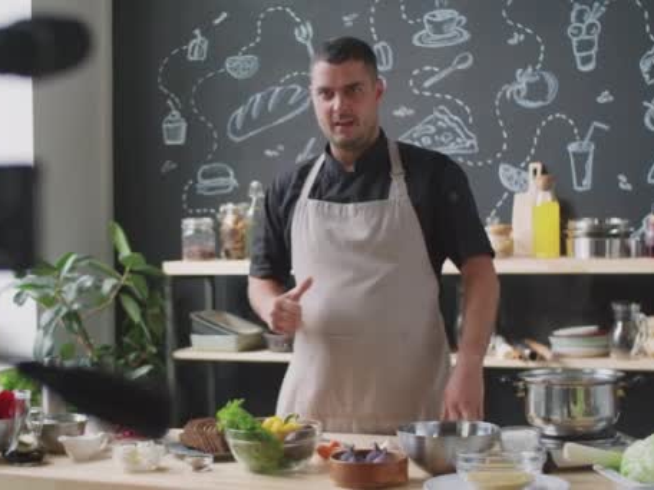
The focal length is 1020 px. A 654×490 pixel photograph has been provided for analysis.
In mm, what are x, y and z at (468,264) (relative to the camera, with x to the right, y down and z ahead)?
(370, 51, 2692)

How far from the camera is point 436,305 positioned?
276cm

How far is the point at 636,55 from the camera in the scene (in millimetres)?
4027

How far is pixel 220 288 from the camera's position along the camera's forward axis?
4.63 metres

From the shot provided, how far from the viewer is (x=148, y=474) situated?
2061mm

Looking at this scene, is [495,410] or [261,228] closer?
[261,228]

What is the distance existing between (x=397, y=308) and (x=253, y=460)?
0.80 meters

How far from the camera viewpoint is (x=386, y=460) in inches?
76.6

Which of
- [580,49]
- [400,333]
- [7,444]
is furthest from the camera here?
[580,49]

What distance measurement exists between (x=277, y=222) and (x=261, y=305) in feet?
0.91

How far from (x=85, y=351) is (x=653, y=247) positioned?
2294mm

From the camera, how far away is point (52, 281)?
405cm

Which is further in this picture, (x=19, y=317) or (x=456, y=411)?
(x=19, y=317)

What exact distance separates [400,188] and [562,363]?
1334 mm

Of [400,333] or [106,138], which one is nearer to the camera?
[400,333]

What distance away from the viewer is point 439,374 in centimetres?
278

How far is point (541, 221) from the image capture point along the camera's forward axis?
3978 mm

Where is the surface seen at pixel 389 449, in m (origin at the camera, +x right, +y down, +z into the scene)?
(0.14, 0.45, 2.27)

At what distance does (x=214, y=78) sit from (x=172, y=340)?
1200 mm

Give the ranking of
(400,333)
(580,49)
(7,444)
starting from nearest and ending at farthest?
(7,444) → (400,333) → (580,49)

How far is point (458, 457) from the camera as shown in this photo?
1901 millimetres

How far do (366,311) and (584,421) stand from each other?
676mm

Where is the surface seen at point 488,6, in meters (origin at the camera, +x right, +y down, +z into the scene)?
(0.66, -0.97, 4.18)
